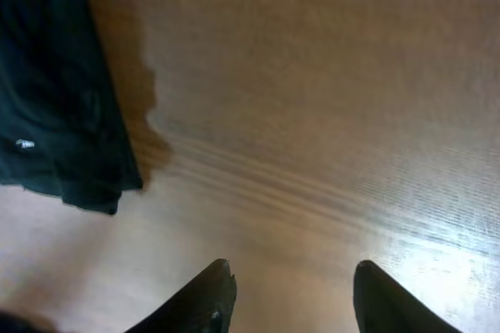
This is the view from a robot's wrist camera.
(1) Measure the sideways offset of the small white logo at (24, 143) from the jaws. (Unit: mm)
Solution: 213 to the left
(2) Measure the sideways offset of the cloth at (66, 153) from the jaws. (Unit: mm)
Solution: 172 to the left
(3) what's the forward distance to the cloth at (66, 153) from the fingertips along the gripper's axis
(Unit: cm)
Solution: 14
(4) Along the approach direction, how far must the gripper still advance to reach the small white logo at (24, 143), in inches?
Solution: 6
